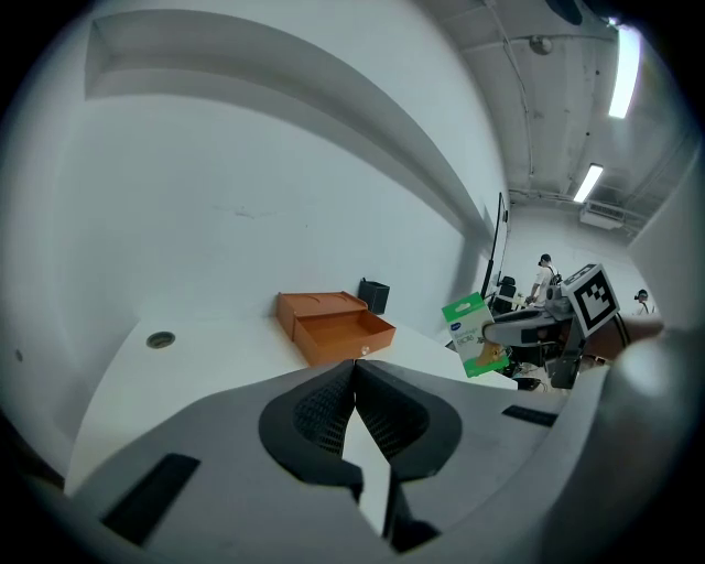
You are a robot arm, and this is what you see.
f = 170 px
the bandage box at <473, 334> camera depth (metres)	0.23
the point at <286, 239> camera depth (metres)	0.60
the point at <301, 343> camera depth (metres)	0.46
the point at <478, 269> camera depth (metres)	2.64
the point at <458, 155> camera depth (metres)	0.89
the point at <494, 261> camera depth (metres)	1.47
